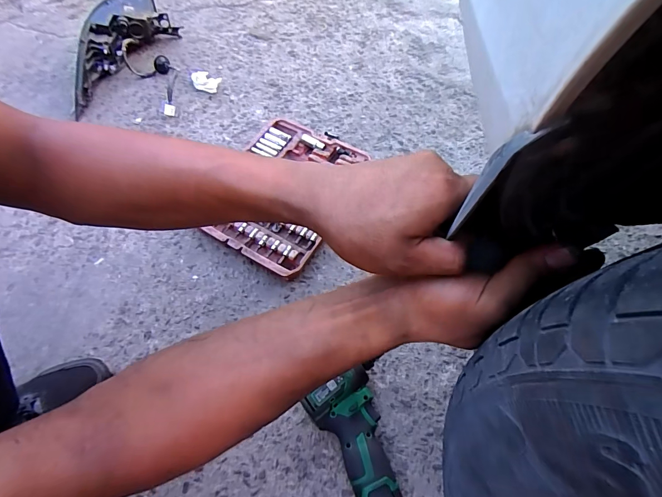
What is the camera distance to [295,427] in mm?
507

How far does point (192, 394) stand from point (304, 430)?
0.286 m

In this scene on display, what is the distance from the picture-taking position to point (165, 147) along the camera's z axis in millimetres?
290

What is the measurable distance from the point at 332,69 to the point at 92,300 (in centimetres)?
74.6

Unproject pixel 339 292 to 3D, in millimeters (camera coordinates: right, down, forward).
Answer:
(8, 37, 298)

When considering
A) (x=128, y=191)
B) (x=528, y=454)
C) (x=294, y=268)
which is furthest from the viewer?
(x=294, y=268)

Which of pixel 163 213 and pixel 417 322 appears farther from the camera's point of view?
pixel 163 213

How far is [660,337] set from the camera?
0.097m

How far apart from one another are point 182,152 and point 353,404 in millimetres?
372

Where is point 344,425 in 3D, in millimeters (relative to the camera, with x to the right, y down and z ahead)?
(18, 231, 464)

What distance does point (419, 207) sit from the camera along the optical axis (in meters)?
0.222

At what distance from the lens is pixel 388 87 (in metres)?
0.868

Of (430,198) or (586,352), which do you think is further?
(430,198)

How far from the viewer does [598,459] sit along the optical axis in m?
0.116

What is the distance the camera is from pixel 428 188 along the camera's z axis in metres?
0.225

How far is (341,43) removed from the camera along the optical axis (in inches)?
37.88

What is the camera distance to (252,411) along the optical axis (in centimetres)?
26.9

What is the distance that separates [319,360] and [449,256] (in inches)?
4.91

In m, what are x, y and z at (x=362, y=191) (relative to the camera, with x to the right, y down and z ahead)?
(0.021, -0.038, 0.238)

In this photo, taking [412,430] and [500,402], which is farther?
[412,430]

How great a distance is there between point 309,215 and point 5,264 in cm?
72.3

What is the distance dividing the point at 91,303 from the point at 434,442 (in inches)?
23.20

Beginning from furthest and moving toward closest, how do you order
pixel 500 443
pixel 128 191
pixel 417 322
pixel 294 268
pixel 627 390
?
pixel 294 268 > pixel 128 191 > pixel 417 322 > pixel 500 443 > pixel 627 390
